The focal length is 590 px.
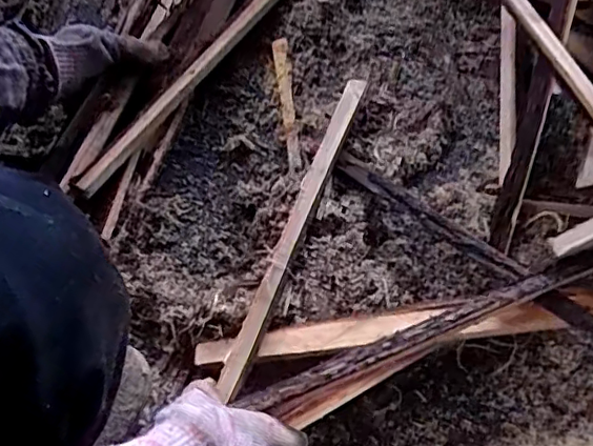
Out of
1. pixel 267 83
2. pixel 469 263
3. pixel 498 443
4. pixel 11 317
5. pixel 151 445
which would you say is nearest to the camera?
pixel 11 317

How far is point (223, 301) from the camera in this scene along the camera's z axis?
519mm

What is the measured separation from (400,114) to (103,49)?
0.961 feet

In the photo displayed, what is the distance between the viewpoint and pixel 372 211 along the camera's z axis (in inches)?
22.02

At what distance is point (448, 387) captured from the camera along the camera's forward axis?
20.30 inches

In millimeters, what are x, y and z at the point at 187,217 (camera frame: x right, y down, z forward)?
(-105, -6, 574)

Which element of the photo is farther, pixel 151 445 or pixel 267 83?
pixel 267 83

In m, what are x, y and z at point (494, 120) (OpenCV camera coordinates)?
(0.207, -0.107, 0.619)

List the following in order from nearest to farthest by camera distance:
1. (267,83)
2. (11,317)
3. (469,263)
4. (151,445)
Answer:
1. (11,317)
2. (151,445)
3. (469,263)
4. (267,83)

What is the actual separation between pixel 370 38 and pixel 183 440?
0.46 meters

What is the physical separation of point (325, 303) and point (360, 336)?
0.144 ft

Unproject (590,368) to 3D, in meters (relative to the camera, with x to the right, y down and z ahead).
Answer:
(0.252, 0.125, 0.509)

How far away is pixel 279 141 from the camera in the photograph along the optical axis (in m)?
0.60

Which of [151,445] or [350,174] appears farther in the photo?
[350,174]

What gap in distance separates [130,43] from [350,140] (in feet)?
0.75

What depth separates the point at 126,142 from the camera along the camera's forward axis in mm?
564

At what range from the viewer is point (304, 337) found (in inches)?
19.57

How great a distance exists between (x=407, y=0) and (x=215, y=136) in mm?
272

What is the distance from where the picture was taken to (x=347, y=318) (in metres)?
0.50

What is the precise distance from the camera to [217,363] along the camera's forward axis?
1.642ft

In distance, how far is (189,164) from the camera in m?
0.60

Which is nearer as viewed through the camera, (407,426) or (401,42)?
(407,426)

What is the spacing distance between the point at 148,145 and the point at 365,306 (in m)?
0.26
